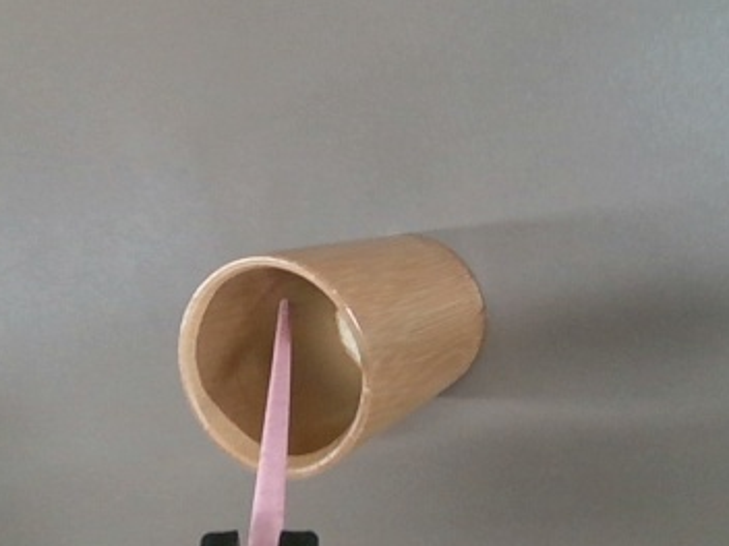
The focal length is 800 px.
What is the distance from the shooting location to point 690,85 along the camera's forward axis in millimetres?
335

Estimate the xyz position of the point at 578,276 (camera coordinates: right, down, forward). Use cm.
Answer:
(9.4, 0.1, 36.2)

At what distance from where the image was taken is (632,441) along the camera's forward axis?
1.182ft

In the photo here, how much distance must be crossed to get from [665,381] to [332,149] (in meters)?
0.189

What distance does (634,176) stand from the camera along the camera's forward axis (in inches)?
13.69

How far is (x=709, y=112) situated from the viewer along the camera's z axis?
0.333m

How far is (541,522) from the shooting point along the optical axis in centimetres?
38.2

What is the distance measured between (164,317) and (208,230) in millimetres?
61

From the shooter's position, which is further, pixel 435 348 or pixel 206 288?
pixel 435 348

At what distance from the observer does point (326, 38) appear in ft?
1.310

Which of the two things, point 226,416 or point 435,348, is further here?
point 435,348

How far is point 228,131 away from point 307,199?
0.197ft

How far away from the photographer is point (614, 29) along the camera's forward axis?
0.344 metres

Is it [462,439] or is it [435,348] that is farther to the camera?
[462,439]

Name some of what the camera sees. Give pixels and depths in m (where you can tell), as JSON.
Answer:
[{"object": "upright orange-brown cup", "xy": [351, 342]}, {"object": "pale pink chopstick", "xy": [272, 425], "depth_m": 0.223}]

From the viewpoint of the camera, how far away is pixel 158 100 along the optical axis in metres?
0.445

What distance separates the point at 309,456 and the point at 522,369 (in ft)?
0.403

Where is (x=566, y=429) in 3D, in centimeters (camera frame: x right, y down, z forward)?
(9.2, 7.2, 37.1)
